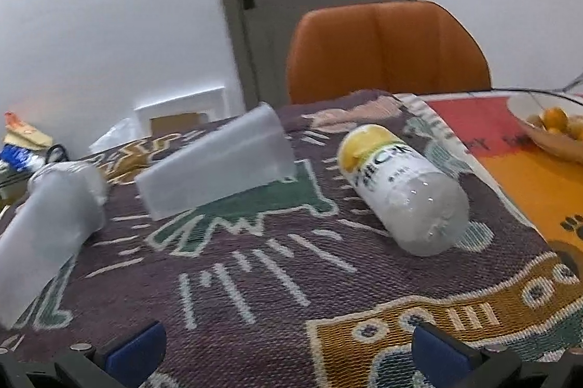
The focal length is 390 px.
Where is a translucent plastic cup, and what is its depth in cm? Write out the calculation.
Position in the image: (249, 152)
Opposite edges: (142, 200), (285, 137)
Size in the image = √((285 − 142)² + (200 − 137)²) = 156 px
True size ≈ 15.1 cm
Depth = focal length × true size / size in the image = 390 × 15.1 / 156 = 37.8 cm
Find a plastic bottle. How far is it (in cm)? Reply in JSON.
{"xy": [423, 208], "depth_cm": 25.3}
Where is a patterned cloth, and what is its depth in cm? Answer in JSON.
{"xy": [287, 302], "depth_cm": 26.4}
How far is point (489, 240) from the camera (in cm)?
26.3
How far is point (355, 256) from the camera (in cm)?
28.4
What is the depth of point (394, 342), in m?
0.212
